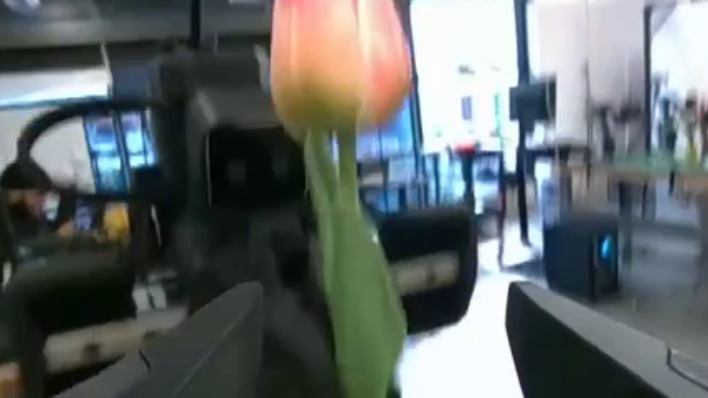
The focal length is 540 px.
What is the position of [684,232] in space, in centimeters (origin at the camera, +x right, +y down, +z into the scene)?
(175.8, 17.7, 287.0)

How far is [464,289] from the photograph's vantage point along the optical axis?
24.2cm

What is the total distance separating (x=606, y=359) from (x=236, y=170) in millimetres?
160

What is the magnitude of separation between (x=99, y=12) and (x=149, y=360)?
4.04 m

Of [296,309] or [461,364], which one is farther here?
[461,364]

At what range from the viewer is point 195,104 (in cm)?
22.0

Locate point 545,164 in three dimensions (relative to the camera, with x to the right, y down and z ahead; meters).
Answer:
(1.284, -0.230, 3.643)

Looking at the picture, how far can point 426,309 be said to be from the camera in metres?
0.23

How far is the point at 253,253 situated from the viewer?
0.622 ft

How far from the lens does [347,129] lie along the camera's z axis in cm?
12.8

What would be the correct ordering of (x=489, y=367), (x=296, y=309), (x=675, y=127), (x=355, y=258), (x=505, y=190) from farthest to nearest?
(x=505, y=190)
(x=675, y=127)
(x=489, y=367)
(x=296, y=309)
(x=355, y=258)

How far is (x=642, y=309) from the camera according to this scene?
298.7 cm

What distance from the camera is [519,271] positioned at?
3.66 meters

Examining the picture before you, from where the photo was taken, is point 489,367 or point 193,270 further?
point 489,367

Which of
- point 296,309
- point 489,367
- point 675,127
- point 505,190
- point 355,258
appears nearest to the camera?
point 355,258

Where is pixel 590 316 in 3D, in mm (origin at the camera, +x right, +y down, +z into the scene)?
(38, 19, 87)

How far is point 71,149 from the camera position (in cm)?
347.4

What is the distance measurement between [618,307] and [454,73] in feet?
7.58

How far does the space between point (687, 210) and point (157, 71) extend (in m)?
3.44

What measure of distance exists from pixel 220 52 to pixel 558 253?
3317mm

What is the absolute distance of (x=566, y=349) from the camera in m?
0.08

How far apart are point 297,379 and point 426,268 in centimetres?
9.4
